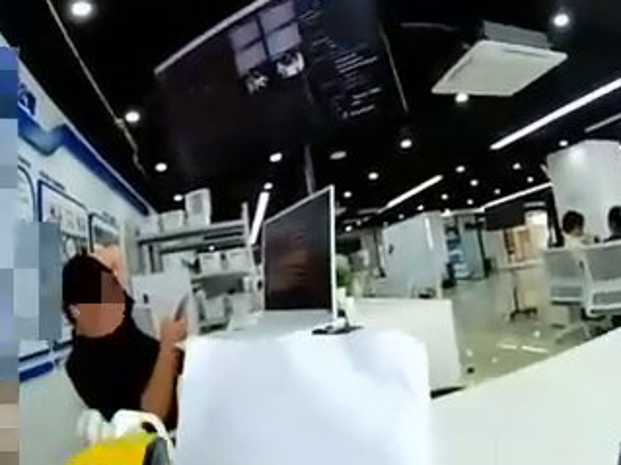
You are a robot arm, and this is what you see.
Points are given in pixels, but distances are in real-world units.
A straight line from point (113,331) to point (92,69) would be 8.5 ft long.
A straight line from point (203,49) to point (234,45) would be 0.3 ft long.
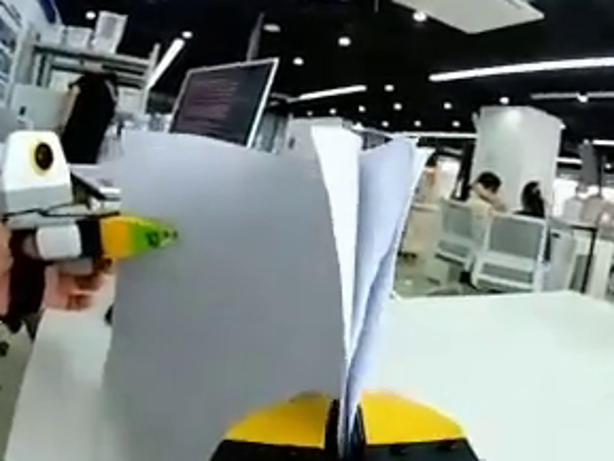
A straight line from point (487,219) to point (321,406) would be 10.9 ft long.
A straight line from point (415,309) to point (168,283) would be 1.8 ft long.
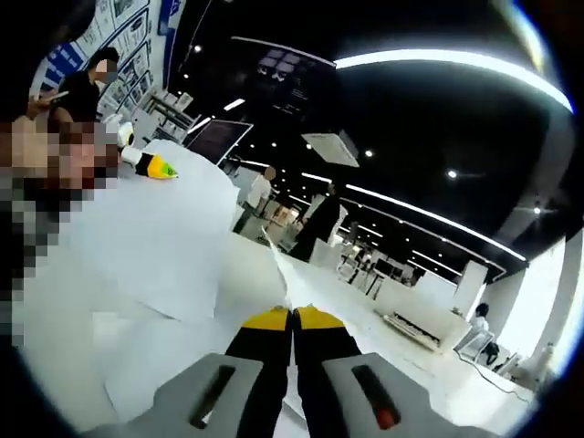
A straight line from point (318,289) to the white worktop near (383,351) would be 1.0 ft long.
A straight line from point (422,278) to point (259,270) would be 2.8 ft long.
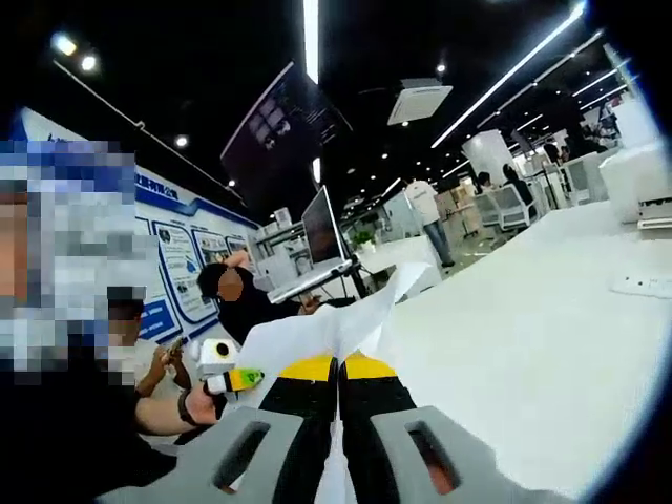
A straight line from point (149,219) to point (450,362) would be 7.7 ft long.
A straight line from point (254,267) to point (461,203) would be 15.5 ft long.
